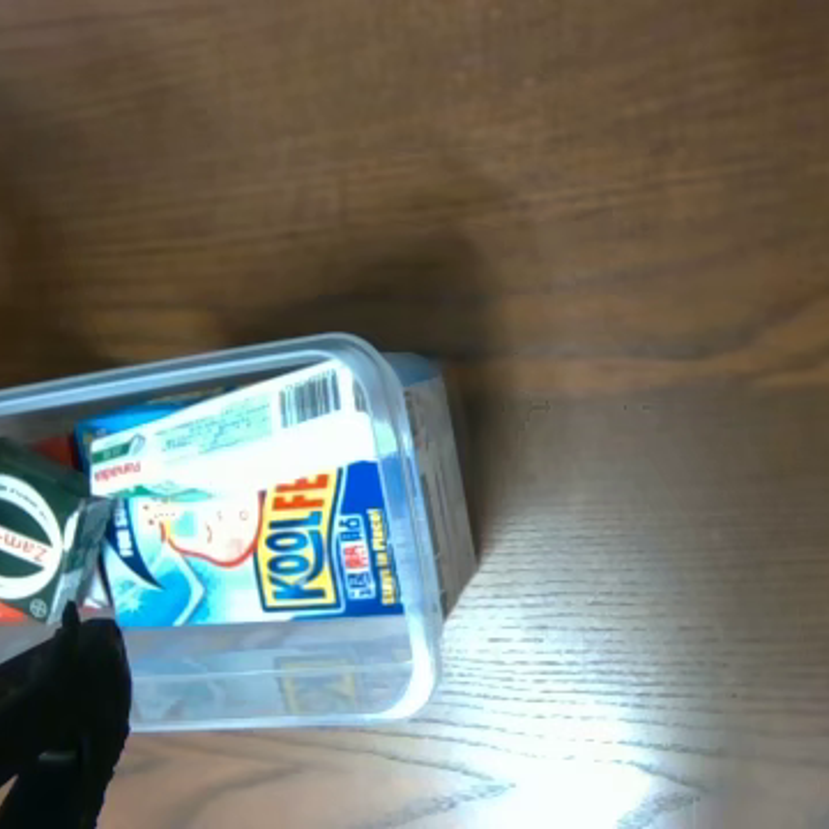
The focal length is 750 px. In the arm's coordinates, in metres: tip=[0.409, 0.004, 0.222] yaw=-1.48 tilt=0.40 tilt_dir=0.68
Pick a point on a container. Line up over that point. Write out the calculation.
Container: at (314, 671)
Spot straight below the gripper: (621, 440)
Offset right in the image: about -0.121 m
Offset up in the image: about -0.095 m
Image right, in the arm's axes = (cos(yaw), sin(yaw)) = (cos(-1.48), sin(-1.48)) = (0.091, -0.996)
Image up, in the arm's axes = (-sin(yaw), cos(yaw)) = (0.996, 0.091)
Move = offset right * image right + offset up * image up = -0.121 * (0.091, -0.996) + (-0.095) * (0.996, 0.091) = (-0.106, 0.112) m
Target = tip + move = (0.409, 0.004) + (-0.106, 0.112) = (0.303, 0.116) m
Distance to move = sqrt((-0.106)^2 + 0.112^2) = 0.154 m
Lined up before moving (within 0.02 m)? 0.154 >= 0.02, so no
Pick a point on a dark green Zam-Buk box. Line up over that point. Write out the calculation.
Dark green Zam-Buk box: at (24, 528)
Spot straight below the gripper: (621, 440)
Offset right in the image: about -0.250 m
Offset up in the image: about -0.039 m
Image right, in the arm's axes = (cos(yaw), sin(yaw)) = (cos(-1.48), sin(-1.48)) = (0.091, -0.996)
Image up, in the arm's axes = (-sin(yaw), cos(yaw)) = (0.996, 0.091)
Move = offset right * image right + offset up * image up = -0.250 * (0.091, -0.996) + (-0.039) * (0.996, 0.091) = (-0.062, 0.245) m
Target = tip + move = (0.409, 0.004) + (-0.062, 0.245) = (0.347, 0.249) m
Distance to move = sqrt((-0.062)^2 + 0.245^2) = 0.253 m
Lined up before moving (within 0.02 m)? 0.253 >= 0.02, so no
